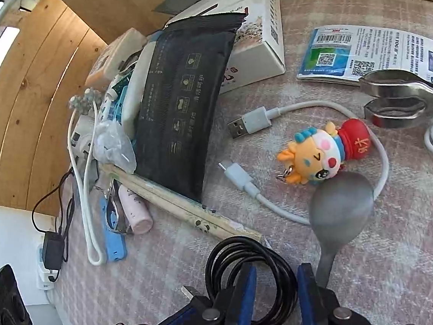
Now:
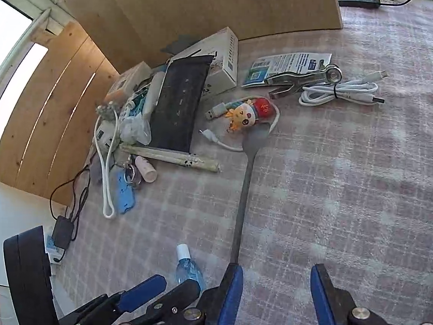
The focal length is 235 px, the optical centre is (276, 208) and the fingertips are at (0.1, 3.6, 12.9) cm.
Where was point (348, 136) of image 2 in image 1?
out of view
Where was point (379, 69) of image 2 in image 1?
out of view
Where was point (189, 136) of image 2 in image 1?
[199, 167]
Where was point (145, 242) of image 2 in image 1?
[149, 319]
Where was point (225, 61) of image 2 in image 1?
[265, 26]
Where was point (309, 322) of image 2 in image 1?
out of view
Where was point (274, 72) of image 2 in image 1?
[365, 59]
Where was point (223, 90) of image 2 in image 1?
[260, 79]
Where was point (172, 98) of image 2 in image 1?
[165, 95]
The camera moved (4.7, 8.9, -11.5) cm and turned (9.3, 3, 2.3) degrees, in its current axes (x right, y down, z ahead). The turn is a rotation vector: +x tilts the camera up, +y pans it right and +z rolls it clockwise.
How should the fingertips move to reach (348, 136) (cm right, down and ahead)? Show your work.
In image 1: out of view, so can't triangulate
Depth by eye ≈ 20.2 cm
Right of the camera ≈ 6.6 cm
Down from the camera ≈ -6.6 cm
From the fingertips = (right, down, depth) − fingertips = (6.6, -6.6, 20.2) − (0.1, 3.6, 12.9) = (6.5, -10.2, 7.3) cm
If I closed now, would that point be between the fingertips? no
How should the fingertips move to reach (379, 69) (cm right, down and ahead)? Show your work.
In image 1: out of view, so can't triangulate
Depth by eye ≈ 20.7 cm
Right of the camera ≈ 11.4 cm
Down from the camera ≈ -15.4 cm
From the fingertips = (right, down, depth) − fingertips = (11.4, -15.4, 20.7) − (0.1, 3.6, 12.9) = (11.3, -19.0, 7.8) cm
If I closed now, would that point be between the fingertips? no
